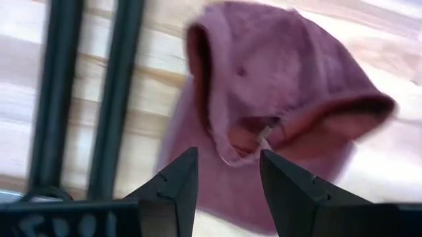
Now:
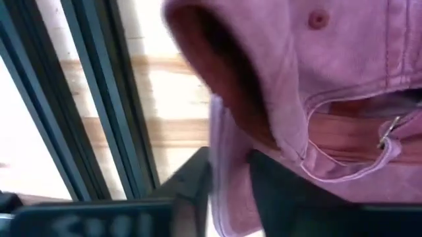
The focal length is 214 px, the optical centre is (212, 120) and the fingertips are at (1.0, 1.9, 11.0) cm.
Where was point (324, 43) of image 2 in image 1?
[243, 83]
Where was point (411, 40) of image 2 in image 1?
[280, 92]
